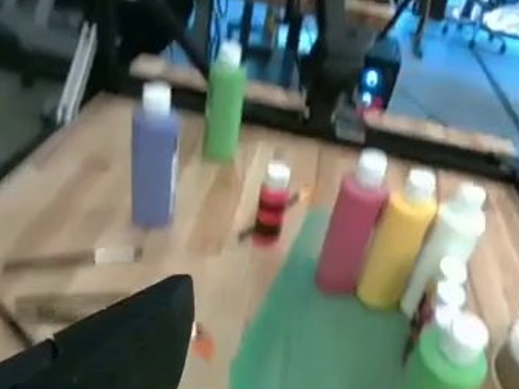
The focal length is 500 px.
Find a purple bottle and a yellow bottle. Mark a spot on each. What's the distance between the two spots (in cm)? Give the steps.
Purple bottle: pixel (153, 120), depth ≈ 50.7 cm
Yellow bottle: pixel (409, 212), depth ≈ 47.8 cm
Offset in the image plane ≈ 27.3 cm
Depth offset = 50.7 - 47.8 = 2.9 cm
Distance = √(offset in the image plane² + depth offset²) = √(27.3² + 2.9²) = 27.5 cm
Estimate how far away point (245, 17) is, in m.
2.223
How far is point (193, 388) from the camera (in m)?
0.431
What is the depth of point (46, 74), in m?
0.819
